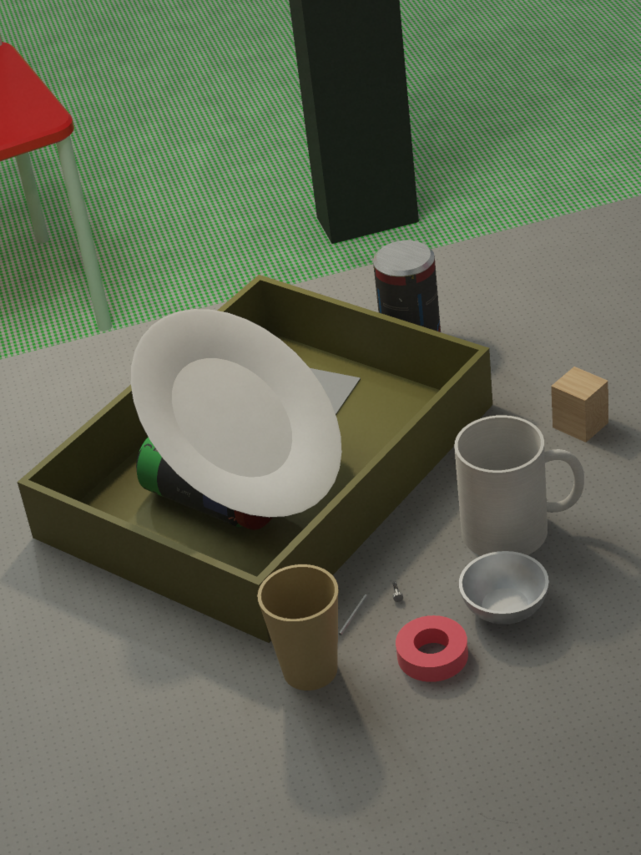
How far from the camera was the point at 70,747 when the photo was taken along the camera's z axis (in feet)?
5.33

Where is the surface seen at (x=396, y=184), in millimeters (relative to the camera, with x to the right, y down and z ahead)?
(155, -494, 3713)

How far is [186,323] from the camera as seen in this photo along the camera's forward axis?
1814mm

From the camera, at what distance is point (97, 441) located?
187.6 cm

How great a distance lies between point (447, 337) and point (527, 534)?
270 millimetres

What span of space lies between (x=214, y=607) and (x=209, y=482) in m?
0.12

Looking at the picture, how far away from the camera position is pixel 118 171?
408.2 centimetres

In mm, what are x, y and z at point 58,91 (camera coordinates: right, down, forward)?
(-631, -810, 4409)

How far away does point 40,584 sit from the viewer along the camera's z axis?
1.79 m

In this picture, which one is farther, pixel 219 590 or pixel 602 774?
pixel 219 590

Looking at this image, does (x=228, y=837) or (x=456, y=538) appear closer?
(x=228, y=837)

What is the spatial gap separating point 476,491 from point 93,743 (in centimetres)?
41.9

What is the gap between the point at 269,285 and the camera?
6.652ft

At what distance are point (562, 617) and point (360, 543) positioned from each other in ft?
0.72

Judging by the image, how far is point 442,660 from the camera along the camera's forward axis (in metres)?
1.63

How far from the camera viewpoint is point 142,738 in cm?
162.2

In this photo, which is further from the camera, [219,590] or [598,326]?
[598,326]
